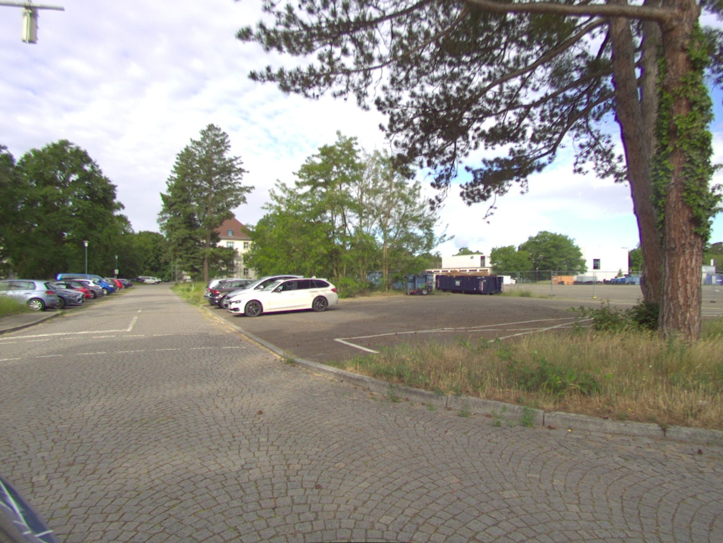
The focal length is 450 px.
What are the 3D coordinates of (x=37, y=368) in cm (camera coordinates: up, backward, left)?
(-168, -812, 581)

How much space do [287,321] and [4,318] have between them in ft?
34.9

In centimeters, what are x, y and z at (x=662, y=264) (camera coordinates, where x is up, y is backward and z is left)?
(14, -926, -621)

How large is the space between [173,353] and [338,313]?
10296 millimetres

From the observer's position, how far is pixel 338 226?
28947 millimetres

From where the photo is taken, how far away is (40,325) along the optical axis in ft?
53.3

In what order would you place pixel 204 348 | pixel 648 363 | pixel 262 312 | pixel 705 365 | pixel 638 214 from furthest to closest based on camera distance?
pixel 262 312 > pixel 204 348 > pixel 638 214 > pixel 648 363 > pixel 705 365

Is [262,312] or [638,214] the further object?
[262,312]

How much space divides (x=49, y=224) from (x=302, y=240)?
226ft

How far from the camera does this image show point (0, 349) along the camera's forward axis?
10728 mm

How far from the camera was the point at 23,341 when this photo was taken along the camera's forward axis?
12192 millimetres

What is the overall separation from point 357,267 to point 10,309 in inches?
665

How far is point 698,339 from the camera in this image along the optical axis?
8033 millimetres

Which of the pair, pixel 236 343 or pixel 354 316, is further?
pixel 354 316

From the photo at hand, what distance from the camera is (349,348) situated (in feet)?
33.2

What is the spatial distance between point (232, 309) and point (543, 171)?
12267 millimetres

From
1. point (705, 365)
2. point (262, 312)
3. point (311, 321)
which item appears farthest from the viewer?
point (262, 312)

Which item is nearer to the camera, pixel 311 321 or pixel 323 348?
pixel 323 348

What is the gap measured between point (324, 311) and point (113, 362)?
35.8 ft

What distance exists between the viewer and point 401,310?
20457 mm

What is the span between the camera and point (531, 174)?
14301 mm

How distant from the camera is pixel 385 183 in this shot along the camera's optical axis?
31.3 m

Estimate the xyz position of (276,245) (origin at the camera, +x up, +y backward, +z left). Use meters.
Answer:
(1.66, -29.10, 5.51)
